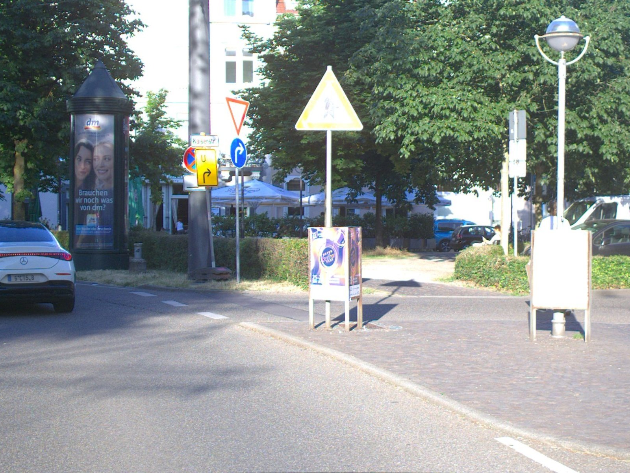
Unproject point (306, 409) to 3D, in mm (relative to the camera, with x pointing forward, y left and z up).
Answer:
(10860, 66, -1378)

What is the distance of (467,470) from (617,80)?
26.4 metres

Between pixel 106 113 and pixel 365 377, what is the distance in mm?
22610

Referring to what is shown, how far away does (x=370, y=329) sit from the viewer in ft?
55.6

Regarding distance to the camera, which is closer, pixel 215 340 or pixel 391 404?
pixel 391 404

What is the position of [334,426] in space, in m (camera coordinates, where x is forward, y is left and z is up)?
(10.02, -0.14, -1.40)

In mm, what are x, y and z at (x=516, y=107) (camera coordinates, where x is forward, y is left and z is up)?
(31432, -4699, 2980)

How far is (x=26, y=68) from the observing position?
3672cm

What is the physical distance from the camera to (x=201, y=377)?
42.8 ft

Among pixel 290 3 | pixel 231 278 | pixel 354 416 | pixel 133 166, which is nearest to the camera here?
pixel 354 416

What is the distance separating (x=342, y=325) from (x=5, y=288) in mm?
5062

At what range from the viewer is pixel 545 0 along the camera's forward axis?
29.7 meters

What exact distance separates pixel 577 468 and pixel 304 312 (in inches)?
519

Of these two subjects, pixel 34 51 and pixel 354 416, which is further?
pixel 34 51

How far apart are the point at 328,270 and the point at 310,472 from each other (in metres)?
17.4

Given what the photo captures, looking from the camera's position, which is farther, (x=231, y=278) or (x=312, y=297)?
(x=231, y=278)

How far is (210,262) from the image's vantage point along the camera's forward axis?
90.6ft

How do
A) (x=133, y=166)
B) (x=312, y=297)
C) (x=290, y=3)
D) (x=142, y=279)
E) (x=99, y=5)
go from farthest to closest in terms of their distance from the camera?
(x=290, y=3), (x=99, y=5), (x=133, y=166), (x=142, y=279), (x=312, y=297)

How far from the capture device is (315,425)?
33.0ft

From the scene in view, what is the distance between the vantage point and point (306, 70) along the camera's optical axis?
4103 centimetres

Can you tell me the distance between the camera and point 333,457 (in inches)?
345

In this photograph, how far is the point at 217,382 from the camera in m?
12.6

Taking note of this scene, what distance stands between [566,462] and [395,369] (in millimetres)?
4851
